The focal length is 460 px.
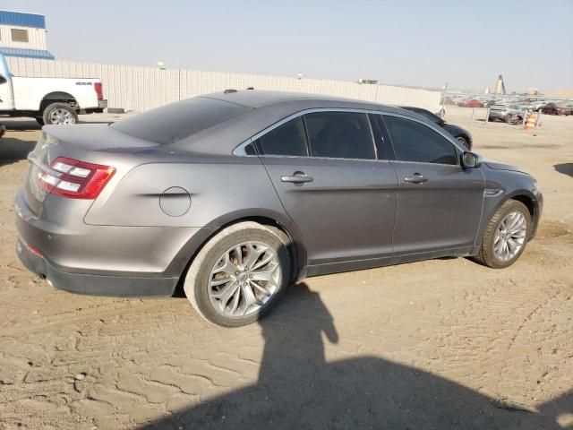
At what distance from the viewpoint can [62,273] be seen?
286 centimetres

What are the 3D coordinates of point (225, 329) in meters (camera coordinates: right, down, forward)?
(-0.44, 0.83, 3.34)

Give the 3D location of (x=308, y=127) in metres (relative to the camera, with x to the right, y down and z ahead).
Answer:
(0.17, -0.68, 3.59)

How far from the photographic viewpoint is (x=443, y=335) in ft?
11.4

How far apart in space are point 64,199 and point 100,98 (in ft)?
38.2

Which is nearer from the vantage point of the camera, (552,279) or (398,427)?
(398,427)

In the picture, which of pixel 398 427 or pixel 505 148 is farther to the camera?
pixel 505 148

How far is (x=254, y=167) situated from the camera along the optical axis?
127 inches

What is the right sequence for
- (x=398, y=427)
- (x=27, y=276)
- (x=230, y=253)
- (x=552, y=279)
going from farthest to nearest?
(x=552, y=279)
(x=27, y=276)
(x=230, y=253)
(x=398, y=427)

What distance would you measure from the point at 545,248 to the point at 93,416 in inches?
213

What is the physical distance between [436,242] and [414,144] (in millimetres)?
929

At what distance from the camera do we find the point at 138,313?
3500mm

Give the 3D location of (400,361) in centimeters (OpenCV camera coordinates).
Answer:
(77, 99, 312)

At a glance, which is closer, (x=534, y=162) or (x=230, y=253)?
(x=230, y=253)

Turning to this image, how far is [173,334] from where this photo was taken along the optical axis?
3227mm

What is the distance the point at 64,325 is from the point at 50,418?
0.96 metres

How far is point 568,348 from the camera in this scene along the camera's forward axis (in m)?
3.43

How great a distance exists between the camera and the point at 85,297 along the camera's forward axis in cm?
365

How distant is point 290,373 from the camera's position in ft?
9.53

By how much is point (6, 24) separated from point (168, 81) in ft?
54.2

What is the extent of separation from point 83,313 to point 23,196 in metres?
0.94

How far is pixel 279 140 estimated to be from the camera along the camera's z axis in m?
3.44

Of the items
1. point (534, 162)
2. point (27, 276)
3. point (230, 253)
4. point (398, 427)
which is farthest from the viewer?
point (534, 162)
